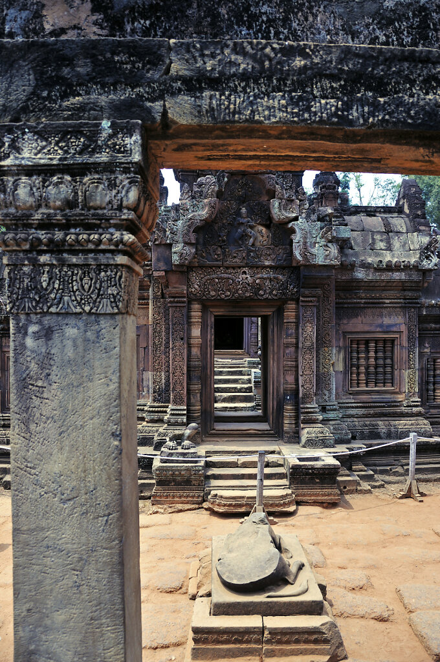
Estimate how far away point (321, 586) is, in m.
4.58
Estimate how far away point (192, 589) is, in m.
4.84
